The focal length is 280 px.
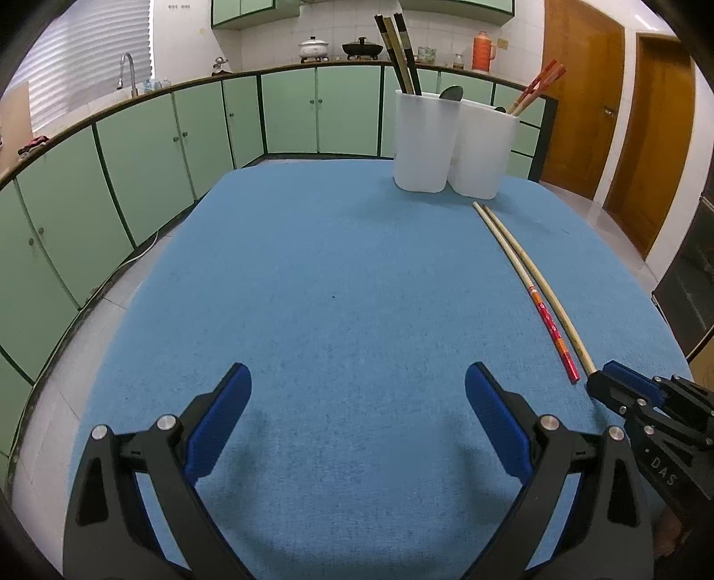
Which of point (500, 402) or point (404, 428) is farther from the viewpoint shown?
point (404, 428)

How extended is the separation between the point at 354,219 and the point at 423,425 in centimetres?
20.4

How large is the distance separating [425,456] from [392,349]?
0.07 m

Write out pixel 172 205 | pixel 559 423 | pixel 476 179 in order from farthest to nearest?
pixel 172 205
pixel 476 179
pixel 559 423

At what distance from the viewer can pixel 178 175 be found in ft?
3.83

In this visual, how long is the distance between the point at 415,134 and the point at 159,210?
56.05 inches

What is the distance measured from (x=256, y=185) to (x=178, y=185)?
1.28m

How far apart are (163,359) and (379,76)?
6.428 ft

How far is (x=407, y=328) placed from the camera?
174 mm

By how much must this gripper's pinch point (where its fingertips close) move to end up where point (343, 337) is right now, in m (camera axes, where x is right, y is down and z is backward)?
(-0.009, -0.007, -0.038)

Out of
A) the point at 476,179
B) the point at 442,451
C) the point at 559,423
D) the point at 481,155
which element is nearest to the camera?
the point at 559,423

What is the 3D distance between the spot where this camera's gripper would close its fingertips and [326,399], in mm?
29

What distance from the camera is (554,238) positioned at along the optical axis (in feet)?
0.88

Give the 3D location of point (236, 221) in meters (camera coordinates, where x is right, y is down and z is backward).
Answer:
(-0.133, -0.079, -0.271)

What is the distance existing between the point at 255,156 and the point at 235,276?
2.11m

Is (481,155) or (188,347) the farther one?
(481,155)

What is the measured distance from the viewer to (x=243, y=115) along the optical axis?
154.5 centimetres

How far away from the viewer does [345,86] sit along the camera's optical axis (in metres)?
1.50

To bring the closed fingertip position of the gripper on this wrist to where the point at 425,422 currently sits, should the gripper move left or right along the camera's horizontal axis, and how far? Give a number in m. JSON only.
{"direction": "right", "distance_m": 0.035}

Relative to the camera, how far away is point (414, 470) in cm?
11.0

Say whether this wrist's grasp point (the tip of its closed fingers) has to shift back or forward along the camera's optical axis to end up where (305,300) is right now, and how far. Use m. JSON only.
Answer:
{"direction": "forward", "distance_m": 0.060}

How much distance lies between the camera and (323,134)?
1803 millimetres

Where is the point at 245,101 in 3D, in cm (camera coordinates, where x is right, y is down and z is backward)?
(-82.1, -139.1, -150.2)

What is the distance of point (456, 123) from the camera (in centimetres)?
25.4

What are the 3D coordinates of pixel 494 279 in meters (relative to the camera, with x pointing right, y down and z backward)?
(0.113, -0.012, -0.211)

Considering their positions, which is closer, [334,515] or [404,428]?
[334,515]

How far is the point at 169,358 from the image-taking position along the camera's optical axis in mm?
149
